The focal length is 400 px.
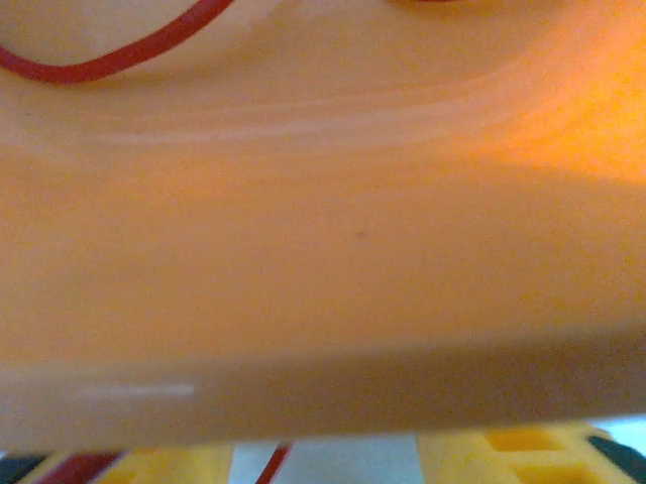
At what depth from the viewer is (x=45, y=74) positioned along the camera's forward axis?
124 millimetres
